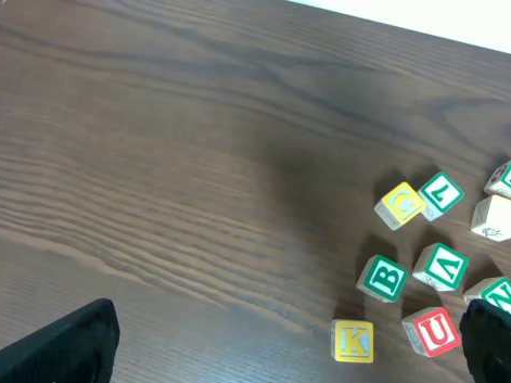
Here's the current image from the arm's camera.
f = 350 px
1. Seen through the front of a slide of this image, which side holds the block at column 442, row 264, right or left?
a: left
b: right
b
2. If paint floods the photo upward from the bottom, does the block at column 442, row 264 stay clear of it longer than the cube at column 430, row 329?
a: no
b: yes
b
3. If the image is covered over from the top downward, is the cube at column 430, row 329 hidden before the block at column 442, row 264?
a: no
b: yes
a
